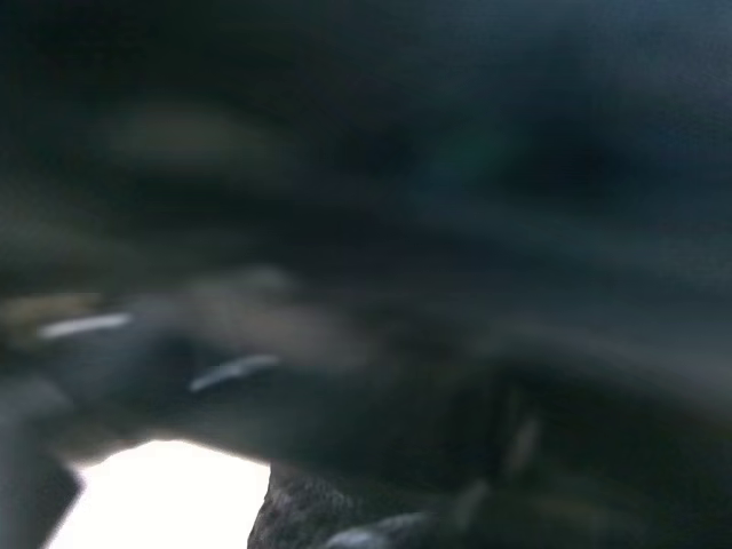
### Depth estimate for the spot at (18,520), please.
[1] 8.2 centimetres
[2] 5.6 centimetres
1

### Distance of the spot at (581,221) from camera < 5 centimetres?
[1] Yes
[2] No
2

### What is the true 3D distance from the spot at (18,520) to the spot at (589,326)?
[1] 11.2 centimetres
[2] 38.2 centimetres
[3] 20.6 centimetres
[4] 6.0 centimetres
1

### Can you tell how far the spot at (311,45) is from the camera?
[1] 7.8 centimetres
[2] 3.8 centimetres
1

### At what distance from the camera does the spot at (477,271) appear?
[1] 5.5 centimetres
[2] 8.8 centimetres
2

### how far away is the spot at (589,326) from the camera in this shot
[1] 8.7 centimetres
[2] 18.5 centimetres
1

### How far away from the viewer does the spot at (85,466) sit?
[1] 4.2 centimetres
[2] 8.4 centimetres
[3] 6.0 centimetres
2

